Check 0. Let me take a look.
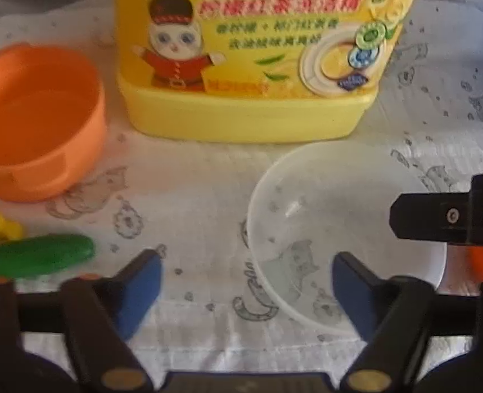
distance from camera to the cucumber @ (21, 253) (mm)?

176 millimeters.

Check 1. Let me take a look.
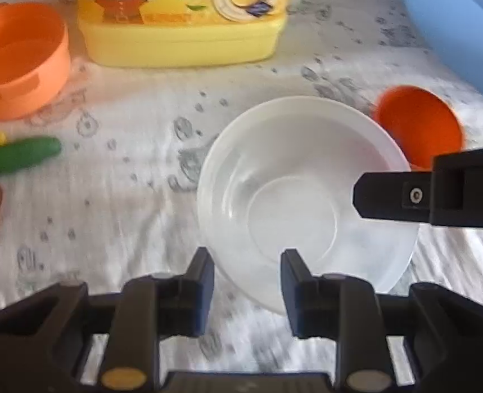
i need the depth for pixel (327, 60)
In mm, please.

304 millimeters.

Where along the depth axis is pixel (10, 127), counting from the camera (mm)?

239 millimeters.

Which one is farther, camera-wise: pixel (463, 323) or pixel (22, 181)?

Pixel (22, 181).

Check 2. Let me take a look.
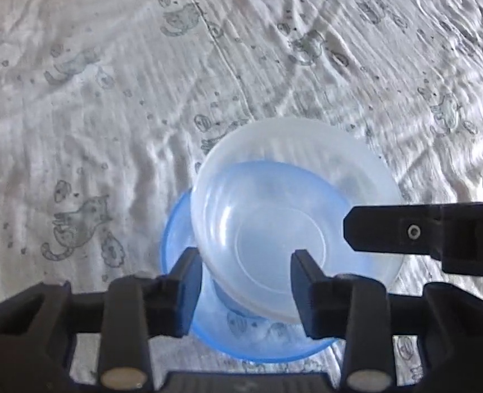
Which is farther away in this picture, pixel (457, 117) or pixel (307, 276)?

Pixel (457, 117).

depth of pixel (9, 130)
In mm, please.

254 millimeters.

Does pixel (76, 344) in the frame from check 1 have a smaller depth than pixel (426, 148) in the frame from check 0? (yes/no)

Yes.

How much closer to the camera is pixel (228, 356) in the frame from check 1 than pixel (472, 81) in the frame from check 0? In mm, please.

103 millimeters.

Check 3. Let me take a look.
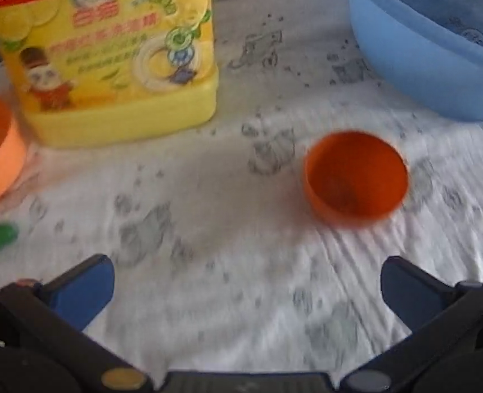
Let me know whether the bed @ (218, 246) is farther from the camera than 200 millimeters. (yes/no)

Yes.

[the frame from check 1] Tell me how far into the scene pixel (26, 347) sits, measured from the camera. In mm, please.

66 millimeters.

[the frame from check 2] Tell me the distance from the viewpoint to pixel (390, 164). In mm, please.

290 millimeters.

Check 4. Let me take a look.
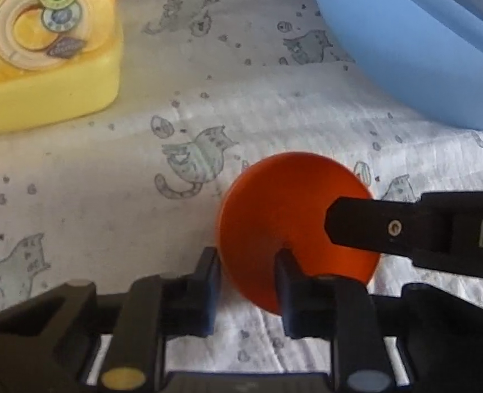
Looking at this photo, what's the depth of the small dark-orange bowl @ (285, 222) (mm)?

156 millimeters.

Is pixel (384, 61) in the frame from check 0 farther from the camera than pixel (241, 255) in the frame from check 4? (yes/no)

Yes.

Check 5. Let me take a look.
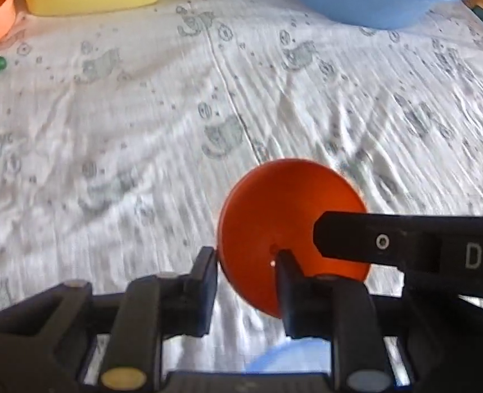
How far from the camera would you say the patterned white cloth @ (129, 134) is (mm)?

310 millimeters.

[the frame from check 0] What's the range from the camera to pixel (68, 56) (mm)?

217 millimeters.

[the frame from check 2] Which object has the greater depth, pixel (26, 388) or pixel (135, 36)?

Pixel (135, 36).

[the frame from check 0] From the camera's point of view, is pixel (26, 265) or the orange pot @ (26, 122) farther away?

The orange pot @ (26, 122).

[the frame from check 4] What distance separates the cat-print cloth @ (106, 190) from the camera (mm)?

189 millimeters.

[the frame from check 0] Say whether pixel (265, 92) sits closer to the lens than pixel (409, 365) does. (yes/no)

No.

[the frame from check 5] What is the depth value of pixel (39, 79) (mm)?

323 millimeters.

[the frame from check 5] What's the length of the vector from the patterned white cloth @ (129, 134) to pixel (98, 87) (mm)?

57 millimeters.

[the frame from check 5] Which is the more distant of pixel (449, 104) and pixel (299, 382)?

Pixel (449, 104).

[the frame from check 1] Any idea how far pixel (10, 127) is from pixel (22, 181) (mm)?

41 millimeters.

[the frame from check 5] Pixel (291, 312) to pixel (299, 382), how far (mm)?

40 millimeters.

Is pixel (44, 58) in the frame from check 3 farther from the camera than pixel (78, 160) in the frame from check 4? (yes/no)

Yes.

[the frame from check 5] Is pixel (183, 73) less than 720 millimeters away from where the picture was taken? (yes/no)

Yes.

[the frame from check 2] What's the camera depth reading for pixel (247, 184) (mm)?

170 millimeters.

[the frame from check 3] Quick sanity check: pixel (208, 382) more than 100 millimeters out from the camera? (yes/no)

No.

